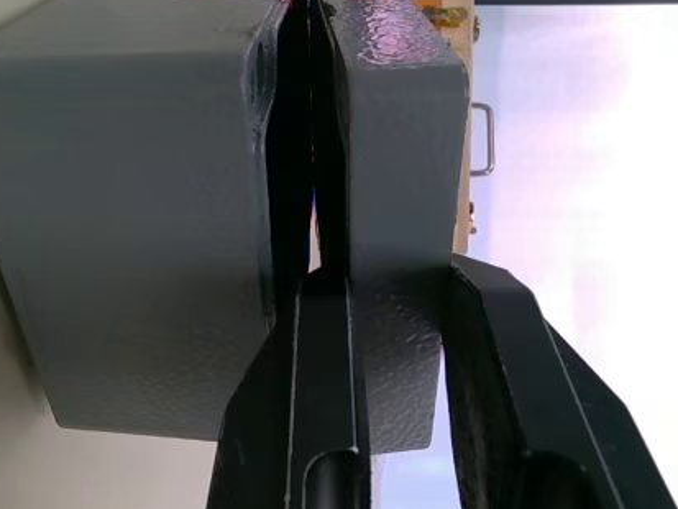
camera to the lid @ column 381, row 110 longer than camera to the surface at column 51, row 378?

no

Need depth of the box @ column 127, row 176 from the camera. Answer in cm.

8.3 centimetres

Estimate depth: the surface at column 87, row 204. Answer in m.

0.085 metres

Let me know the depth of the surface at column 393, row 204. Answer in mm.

86 millimetres

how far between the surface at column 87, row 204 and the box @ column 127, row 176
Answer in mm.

8 millimetres

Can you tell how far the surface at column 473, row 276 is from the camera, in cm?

8.8 centimetres

